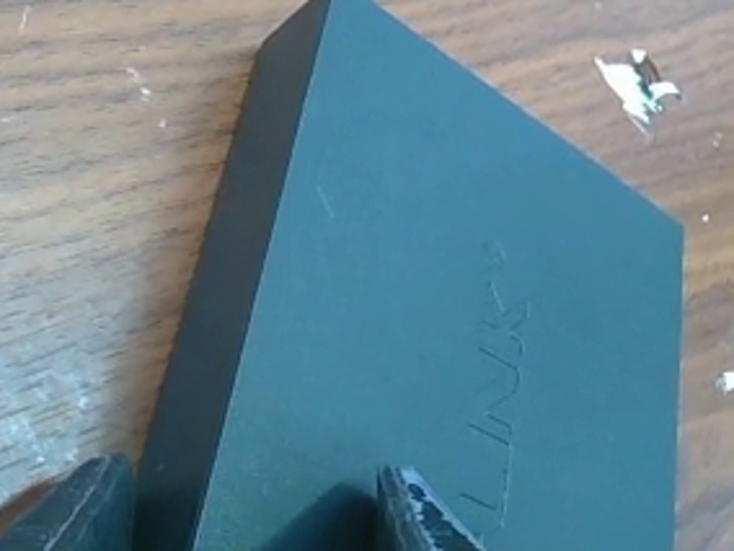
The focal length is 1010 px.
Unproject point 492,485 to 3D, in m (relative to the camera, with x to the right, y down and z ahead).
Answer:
(0.020, 0.034, 0.164)

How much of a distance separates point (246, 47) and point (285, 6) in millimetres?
16

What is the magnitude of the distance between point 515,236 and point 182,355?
0.07 m

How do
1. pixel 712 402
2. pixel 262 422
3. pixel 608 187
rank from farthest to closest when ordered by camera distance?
pixel 712 402 > pixel 608 187 > pixel 262 422

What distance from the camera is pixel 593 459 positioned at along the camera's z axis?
0.18 meters

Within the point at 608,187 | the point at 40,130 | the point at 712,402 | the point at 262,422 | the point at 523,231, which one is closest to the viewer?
the point at 262,422

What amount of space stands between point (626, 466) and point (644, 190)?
105mm

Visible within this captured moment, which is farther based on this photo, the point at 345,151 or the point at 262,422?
the point at 345,151

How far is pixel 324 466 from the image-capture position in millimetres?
145

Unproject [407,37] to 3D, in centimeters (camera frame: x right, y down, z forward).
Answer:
(0.7, -4.3, 18.7)

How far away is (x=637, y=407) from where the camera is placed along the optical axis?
0.19 metres

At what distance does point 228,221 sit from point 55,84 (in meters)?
0.04

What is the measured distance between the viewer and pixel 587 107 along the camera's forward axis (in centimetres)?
26.5

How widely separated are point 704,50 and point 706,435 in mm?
125

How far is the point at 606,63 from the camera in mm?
277

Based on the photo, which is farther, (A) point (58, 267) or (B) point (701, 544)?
(B) point (701, 544)

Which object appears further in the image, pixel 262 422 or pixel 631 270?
pixel 631 270

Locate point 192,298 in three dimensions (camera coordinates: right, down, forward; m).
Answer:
(-0.029, 0.004, 0.168)

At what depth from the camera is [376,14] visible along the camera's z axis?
184mm

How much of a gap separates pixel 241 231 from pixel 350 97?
31 millimetres

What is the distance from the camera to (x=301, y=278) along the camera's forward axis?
0.15 metres

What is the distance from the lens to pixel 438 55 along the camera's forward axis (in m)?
0.19

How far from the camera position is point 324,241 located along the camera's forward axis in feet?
0.52
